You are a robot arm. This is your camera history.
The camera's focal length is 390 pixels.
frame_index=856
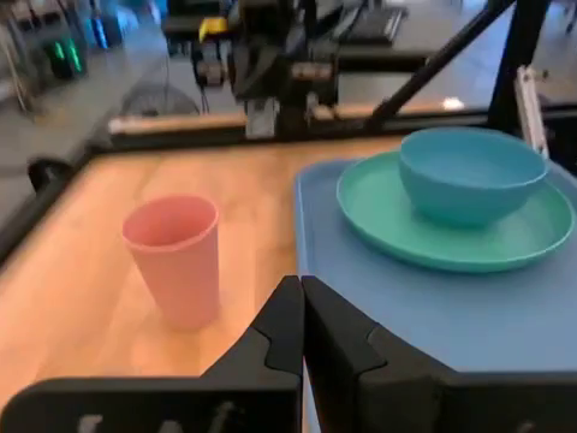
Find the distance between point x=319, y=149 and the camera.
26.2 inches.

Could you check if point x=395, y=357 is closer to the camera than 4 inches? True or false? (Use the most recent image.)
True.

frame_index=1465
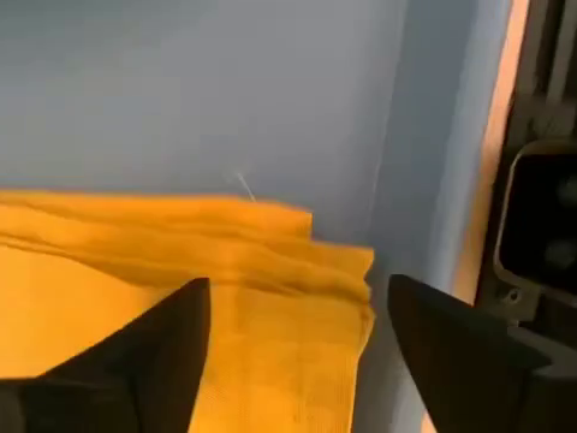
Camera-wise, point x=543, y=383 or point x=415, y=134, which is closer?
Point x=543, y=383.

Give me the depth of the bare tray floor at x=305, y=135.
4.3 inches.

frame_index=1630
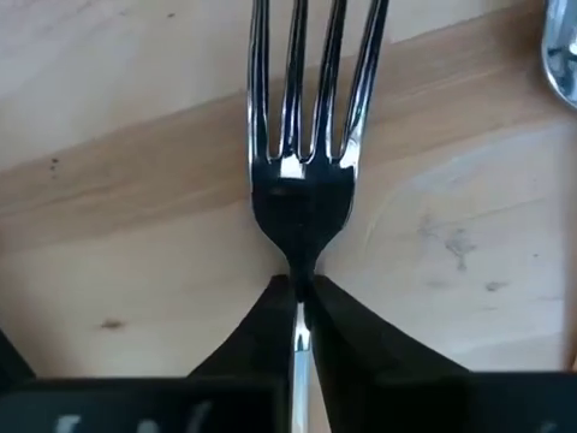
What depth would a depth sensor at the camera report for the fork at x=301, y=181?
3.6 inches.

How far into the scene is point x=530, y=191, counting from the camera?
3.9 inches.

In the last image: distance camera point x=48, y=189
3.7 inches.

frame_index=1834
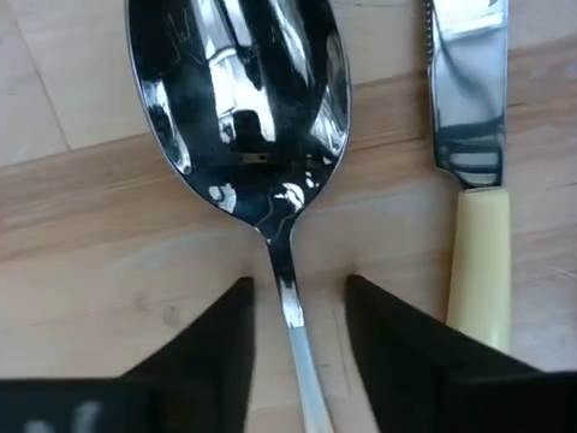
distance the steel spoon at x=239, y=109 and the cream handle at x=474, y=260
2.6 inches.

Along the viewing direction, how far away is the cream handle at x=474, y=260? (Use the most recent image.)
3.9 inches.

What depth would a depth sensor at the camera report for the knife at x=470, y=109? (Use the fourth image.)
3.4 inches.

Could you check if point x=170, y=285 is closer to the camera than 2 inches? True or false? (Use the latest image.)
False.

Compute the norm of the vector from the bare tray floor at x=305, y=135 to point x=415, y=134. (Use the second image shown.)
1.2 inches.

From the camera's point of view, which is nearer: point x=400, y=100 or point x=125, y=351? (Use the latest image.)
Point x=400, y=100.

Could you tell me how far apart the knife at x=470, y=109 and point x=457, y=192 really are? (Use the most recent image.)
0.8 inches.

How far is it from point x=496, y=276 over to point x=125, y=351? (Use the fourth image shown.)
4.2 inches.

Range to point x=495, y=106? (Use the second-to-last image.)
3.5 inches.

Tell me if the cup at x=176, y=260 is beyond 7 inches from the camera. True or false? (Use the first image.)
True.

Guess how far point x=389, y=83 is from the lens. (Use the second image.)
4.4 inches.

